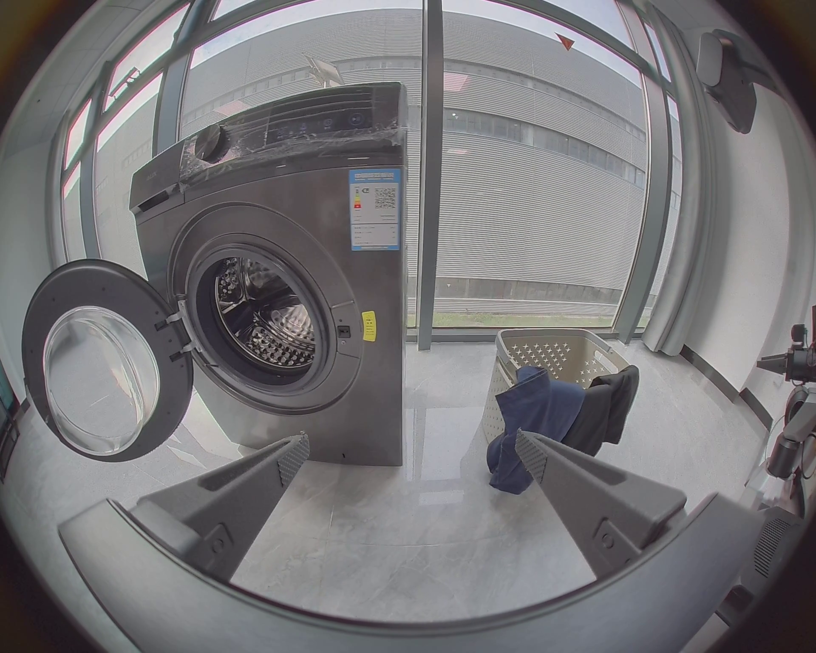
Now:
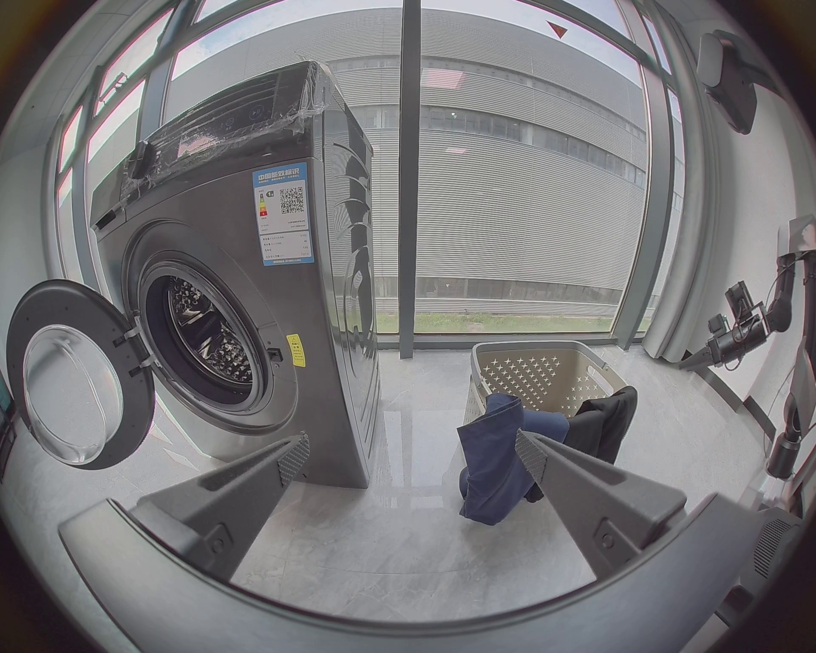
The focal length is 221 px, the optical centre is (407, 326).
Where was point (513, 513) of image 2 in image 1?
[534, 484]
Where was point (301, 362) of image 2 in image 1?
[371, 337]
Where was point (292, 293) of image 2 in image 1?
[374, 275]
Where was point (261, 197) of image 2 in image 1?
[356, 192]
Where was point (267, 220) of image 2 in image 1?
[360, 212]
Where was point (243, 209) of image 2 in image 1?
[338, 200]
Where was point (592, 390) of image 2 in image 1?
[599, 371]
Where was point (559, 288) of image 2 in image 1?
[564, 285]
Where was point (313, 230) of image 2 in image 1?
[400, 224]
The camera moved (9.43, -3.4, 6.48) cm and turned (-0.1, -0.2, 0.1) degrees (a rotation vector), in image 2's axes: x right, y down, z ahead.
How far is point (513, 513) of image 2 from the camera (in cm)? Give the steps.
Same point in image 1: (534, 484)
Lens distortion: too large to triangulate
Estimated depth ≈ 44.2 cm
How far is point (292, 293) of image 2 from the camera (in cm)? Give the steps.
Same point in image 1: (374, 275)
Lens distortion: too large to triangulate
Estimated depth ≈ 25.1 cm
